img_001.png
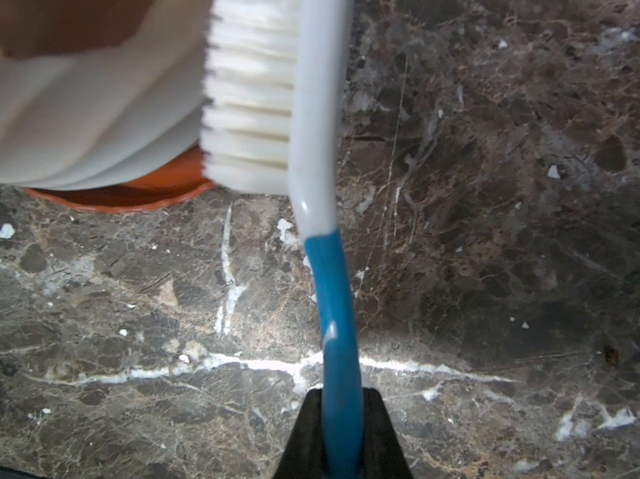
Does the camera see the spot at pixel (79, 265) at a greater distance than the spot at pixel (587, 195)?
Yes
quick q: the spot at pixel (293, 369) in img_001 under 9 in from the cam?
Yes
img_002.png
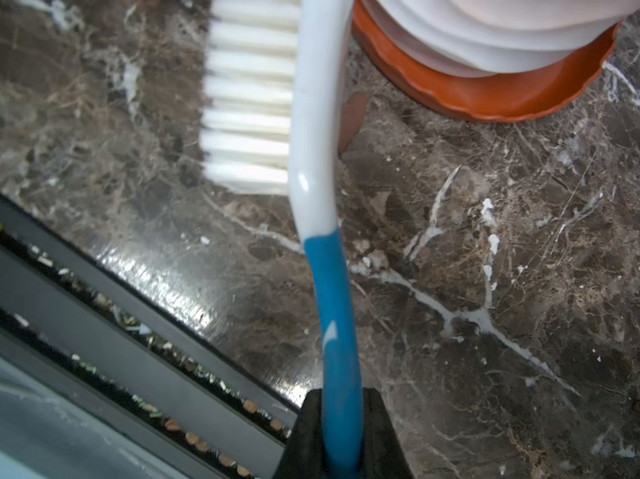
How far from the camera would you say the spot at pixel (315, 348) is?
Close to 6.3 in.
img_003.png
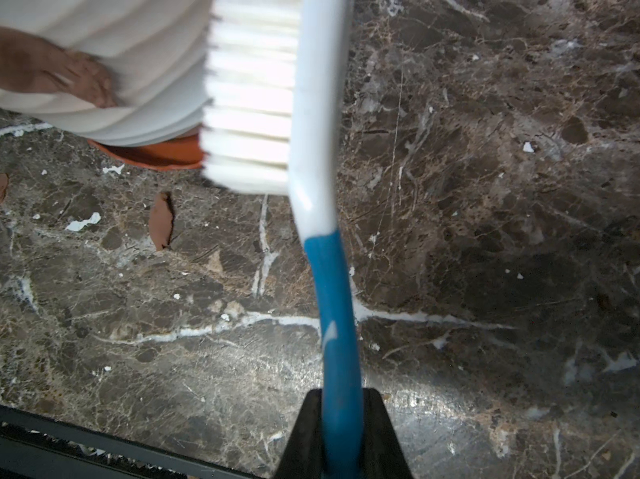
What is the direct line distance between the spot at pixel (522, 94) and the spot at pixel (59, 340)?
Approximately 14.4 in.
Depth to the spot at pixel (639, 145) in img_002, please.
Around 7.8 in.
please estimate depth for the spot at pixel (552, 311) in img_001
It's roughly 5.4 in from the lens.
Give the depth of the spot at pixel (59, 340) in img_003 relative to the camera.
Roughly 8.4 in.
